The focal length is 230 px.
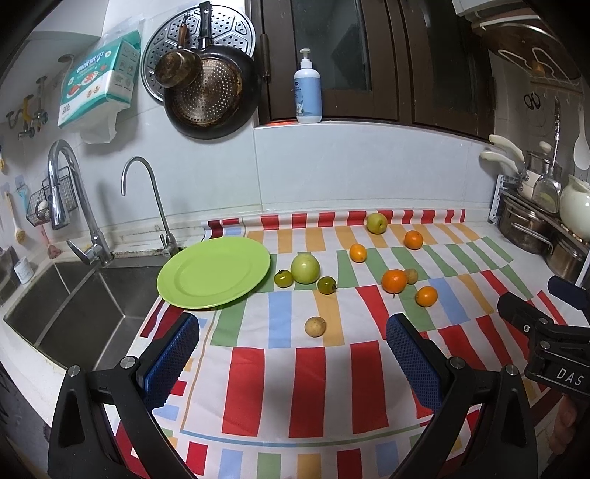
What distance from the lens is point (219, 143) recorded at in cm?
46.2

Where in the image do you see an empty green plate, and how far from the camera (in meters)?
(214, 271), 0.412 meters

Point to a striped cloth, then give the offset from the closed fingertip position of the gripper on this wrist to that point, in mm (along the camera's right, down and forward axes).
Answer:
[306,372], offset (17, 106, 103)

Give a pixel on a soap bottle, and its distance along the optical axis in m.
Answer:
[307,92], 0.409 m

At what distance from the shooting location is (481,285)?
0.312 metres

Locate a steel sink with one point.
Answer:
(63, 306)

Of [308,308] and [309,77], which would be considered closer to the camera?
[308,308]

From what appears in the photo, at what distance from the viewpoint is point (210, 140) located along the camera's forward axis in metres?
0.458

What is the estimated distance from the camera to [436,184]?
1.660 feet

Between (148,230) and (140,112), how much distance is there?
33.2 centimetres

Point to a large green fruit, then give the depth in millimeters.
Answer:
[305, 268], 357 millimeters

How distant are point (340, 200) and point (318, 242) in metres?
0.132

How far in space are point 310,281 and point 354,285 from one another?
74mm

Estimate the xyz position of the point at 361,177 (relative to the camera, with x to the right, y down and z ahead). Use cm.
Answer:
(16.8, -17.7, 50.6)

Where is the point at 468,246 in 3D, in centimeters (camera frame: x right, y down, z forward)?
(42.6, -1.1, 42.6)

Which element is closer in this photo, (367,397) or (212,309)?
(367,397)

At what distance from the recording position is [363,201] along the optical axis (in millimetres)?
539

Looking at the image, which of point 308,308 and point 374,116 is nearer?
point 308,308

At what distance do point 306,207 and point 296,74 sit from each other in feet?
1.076

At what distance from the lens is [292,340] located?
276 millimetres

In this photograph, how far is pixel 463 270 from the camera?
0.356 m

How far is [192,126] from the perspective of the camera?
405mm
